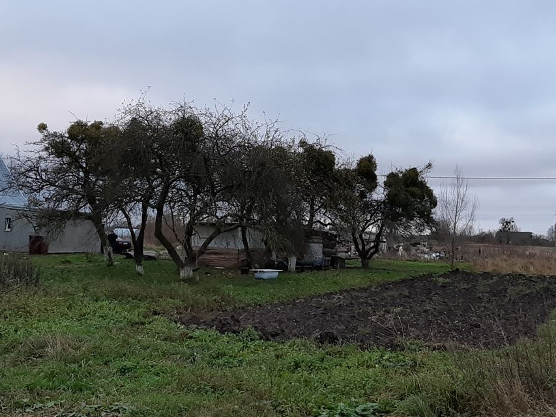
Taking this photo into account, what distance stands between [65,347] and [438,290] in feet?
50.5

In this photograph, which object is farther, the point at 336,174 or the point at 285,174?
the point at 336,174

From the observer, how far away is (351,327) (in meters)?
10.6

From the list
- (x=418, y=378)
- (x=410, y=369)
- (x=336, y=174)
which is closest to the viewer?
(x=418, y=378)

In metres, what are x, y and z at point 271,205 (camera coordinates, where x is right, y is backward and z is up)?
(-0.23, -18.36, 0.10)

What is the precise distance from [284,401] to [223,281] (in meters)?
13.3

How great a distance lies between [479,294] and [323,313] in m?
8.04

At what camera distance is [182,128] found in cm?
1757

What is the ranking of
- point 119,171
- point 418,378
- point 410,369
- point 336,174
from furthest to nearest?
point 336,174
point 119,171
point 410,369
point 418,378

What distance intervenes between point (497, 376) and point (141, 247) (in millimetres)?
16609

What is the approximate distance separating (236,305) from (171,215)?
5785 millimetres

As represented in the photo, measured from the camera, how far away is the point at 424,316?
487 inches

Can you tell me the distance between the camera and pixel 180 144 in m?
17.4

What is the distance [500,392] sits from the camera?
15.1 feet

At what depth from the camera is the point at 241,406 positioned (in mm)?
5386

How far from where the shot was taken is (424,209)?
2956cm

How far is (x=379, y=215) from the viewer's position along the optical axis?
29705mm

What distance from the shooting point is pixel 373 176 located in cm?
2924

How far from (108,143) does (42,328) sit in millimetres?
11264

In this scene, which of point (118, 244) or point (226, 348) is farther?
point (118, 244)

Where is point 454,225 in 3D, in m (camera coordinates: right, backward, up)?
(11.16, -33.35, -1.05)

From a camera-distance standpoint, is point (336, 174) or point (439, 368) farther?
point (336, 174)

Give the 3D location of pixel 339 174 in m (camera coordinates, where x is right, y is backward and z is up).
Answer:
(3.14, -26.74, 1.70)
